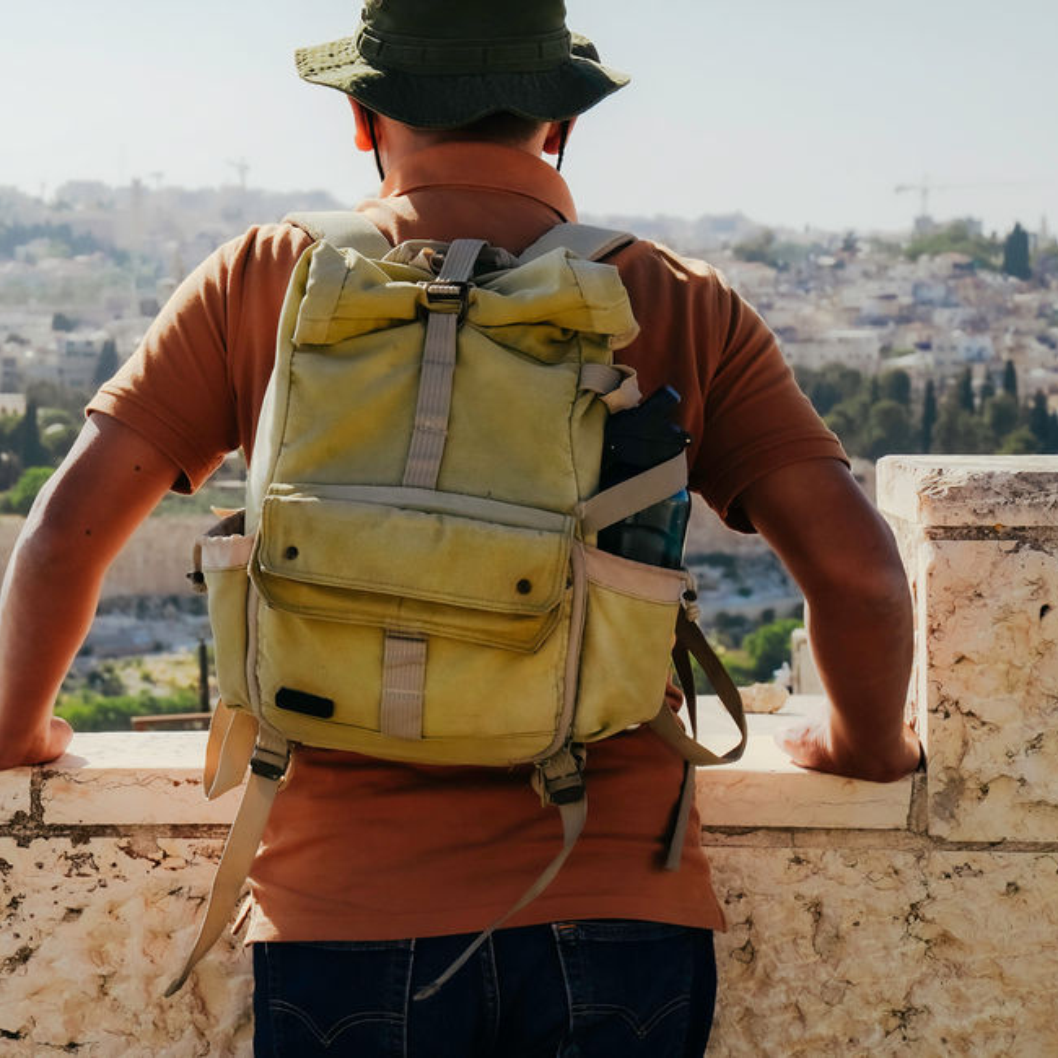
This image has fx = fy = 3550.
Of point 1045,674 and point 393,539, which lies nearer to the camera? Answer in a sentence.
Of point 1045,674 and point 393,539, the shallower in depth is point 393,539.
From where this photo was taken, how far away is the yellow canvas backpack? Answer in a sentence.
Looking through the camera, the yellow canvas backpack is about 2.94 m away.
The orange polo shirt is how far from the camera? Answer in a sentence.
Relative to the camera, the orange polo shirt sits at a depth of 3.09 m.
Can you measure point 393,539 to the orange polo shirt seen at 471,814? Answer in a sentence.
Point 393,539 and the orange polo shirt seen at 471,814 sit about 0.29 m from each other.
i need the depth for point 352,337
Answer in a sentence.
From the lens, point 352,337 is about 2.99 m away.
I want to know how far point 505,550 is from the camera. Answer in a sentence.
From the viewpoint of this photo, point 505,550 is 2.94 m away.
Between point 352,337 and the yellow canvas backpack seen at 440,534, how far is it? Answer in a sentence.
From the yellow canvas backpack seen at 440,534 to point 352,337 it is 0.19 m.
